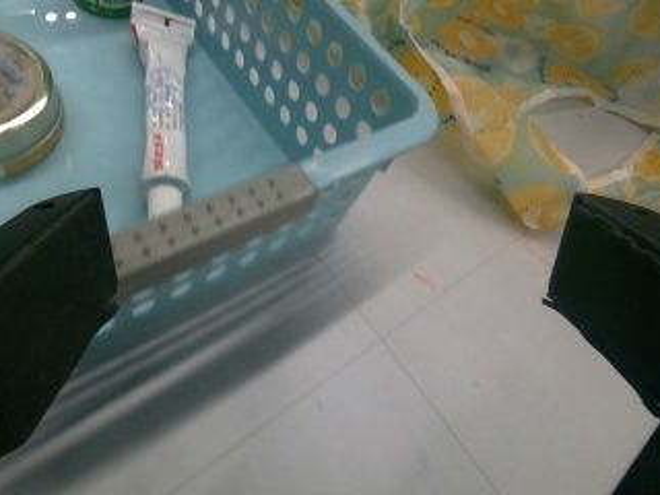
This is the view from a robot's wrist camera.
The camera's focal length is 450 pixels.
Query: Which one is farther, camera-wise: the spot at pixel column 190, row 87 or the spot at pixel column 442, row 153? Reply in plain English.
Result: The spot at pixel column 442, row 153, it's more distant.
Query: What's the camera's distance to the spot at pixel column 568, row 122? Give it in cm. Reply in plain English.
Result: The camera is 33.6 cm from the spot at pixel column 568, row 122.
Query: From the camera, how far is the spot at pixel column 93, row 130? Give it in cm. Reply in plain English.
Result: Roughly 20.9 cm from the viewpoint.
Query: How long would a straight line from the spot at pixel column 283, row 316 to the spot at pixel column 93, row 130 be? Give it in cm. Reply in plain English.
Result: It comes to 12.8 cm.
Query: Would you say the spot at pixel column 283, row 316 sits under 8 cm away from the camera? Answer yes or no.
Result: No
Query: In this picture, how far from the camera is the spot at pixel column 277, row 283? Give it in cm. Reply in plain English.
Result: Its depth is about 20.2 cm.
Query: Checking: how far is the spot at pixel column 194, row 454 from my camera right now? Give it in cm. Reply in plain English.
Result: Maybe 15.8 cm.
